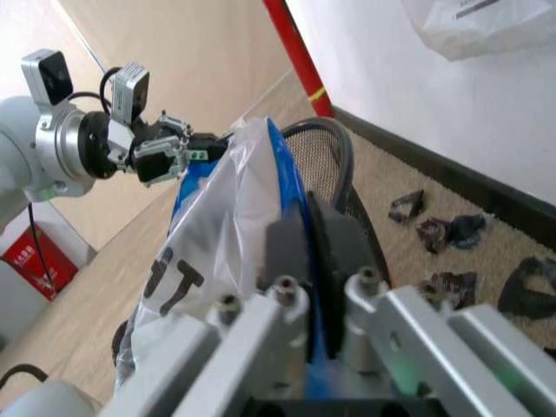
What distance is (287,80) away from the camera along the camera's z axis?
2.065 metres

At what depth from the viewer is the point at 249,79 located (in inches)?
88.59

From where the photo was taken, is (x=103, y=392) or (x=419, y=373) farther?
(x=103, y=392)

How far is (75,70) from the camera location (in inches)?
76.42

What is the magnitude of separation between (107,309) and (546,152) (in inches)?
64.17

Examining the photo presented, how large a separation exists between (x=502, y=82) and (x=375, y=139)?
1.377ft

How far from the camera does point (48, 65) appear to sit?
334 millimetres

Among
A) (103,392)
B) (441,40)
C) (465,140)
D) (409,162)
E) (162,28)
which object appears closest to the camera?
(441,40)

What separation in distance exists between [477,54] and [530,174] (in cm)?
12.9

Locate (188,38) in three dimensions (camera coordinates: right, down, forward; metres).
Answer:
(-0.642, -0.942, 2.059)

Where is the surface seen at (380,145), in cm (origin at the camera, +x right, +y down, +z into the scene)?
(26.0, -11.9, 69.5)

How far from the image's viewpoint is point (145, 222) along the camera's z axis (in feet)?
7.155

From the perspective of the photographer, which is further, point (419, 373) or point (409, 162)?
point (409, 162)

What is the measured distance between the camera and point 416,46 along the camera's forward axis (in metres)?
0.391

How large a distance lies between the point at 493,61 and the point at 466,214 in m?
0.198

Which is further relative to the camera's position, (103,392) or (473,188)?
(103,392)

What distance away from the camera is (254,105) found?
2.281 m

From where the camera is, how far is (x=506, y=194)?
35.9cm

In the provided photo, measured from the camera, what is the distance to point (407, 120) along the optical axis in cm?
52.7

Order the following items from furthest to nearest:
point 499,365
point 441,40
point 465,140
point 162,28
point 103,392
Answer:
point 162,28 > point 103,392 > point 465,140 > point 441,40 > point 499,365

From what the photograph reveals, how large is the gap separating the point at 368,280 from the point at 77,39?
241.8 cm

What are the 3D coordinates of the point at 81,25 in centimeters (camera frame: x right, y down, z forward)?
(-131.8, -93.7, 189.2)

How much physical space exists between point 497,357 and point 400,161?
608mm
